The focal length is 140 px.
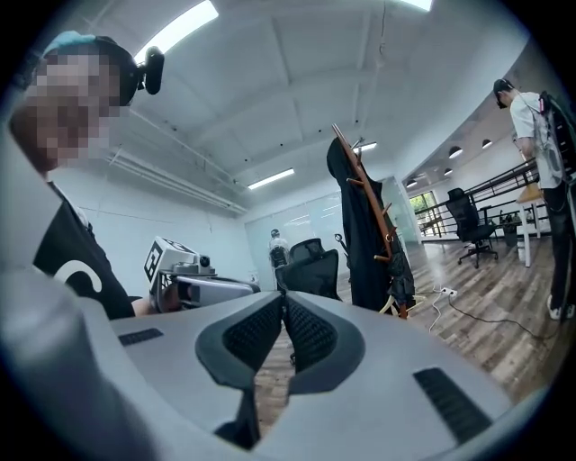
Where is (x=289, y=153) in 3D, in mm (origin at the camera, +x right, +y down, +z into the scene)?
(36, -2035, 3431)

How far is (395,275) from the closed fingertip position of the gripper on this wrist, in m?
0.617

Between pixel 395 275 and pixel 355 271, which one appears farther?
pixel 355 271

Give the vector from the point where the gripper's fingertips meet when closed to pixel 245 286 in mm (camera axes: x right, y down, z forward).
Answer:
(-42, 14, 39)

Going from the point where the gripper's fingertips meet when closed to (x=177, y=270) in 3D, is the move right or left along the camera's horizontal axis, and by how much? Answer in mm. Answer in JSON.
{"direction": "left", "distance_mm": 152}

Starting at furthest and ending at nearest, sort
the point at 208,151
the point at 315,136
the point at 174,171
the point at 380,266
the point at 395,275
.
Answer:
the point at 315,136 > the point at 208,151 > the point at 174,171 > the point at 380,266 > the point at 395,275

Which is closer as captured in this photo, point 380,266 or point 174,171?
point 380,266

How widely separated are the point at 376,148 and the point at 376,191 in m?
4.245

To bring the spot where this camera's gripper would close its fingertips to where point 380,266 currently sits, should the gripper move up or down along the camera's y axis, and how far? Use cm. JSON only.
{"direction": "down", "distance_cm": 13.4}

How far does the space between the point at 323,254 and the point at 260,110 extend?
2891 mm

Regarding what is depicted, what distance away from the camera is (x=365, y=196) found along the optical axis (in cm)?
60.5

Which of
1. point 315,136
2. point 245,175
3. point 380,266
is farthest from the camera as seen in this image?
point 245,175

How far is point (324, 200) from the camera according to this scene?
3.963 meters

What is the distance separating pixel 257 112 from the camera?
2199 mm

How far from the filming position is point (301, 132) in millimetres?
2989

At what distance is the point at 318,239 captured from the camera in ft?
3.597

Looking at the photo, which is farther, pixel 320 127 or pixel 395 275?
pixel 320 127

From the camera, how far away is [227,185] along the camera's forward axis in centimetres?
363.7

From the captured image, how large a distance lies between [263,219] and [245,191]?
45.83 inches

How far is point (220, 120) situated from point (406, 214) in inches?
217.76

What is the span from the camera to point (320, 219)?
3926 millimetres

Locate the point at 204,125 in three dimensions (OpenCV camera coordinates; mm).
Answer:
(-1646, -2033, 2063)

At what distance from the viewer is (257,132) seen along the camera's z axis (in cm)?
269.8

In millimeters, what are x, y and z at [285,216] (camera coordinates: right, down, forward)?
(-71, -366, 4213)

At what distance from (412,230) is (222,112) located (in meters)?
5.813

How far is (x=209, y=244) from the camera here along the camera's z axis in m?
3.103

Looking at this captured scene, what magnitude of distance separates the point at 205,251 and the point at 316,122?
4079 mm
